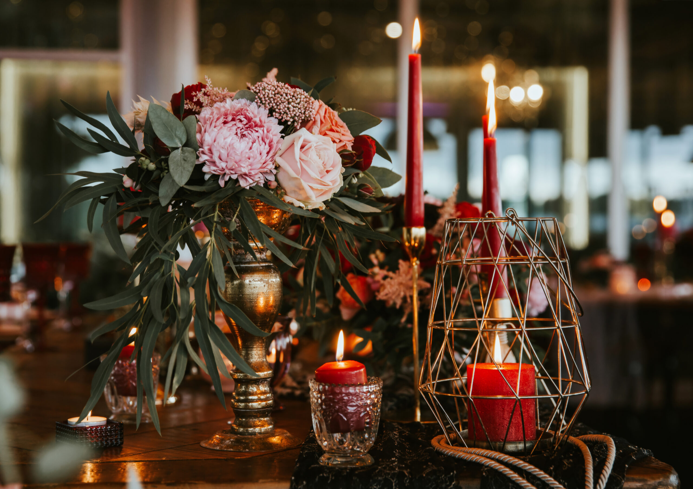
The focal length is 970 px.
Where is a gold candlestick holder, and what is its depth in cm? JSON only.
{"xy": [414, 252], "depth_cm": 112.5}
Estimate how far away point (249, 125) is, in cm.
95.5
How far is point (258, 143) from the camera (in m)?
0.945
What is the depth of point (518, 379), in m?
0.937
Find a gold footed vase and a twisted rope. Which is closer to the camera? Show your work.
Gold footed vase: pixel (250, 346), depth ≈ 101.7 cm
Twisted rope: pixel (528, 467), depth ≈ 87.6 cm
Comparison: 87.6 < 101.7
Closer: twisted rope
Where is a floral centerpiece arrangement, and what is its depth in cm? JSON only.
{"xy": [193, 191], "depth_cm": 96.5}
